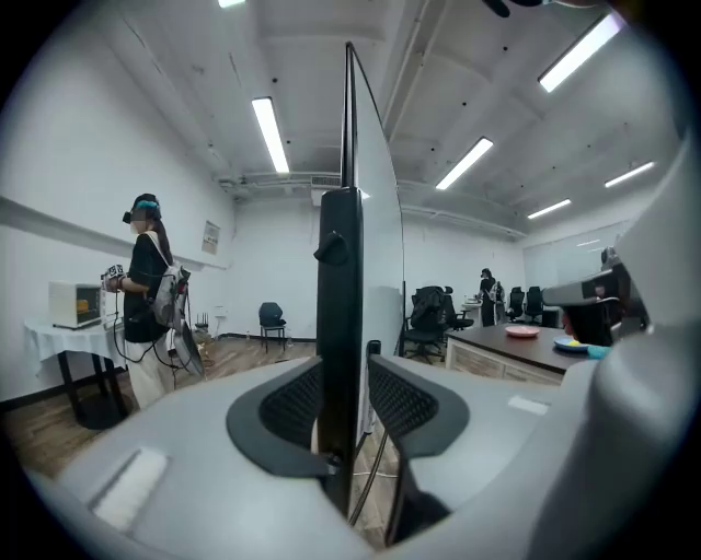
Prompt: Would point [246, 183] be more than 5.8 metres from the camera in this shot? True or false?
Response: false

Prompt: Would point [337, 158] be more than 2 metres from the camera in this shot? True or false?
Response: true

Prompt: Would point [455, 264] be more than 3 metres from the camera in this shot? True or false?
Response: true

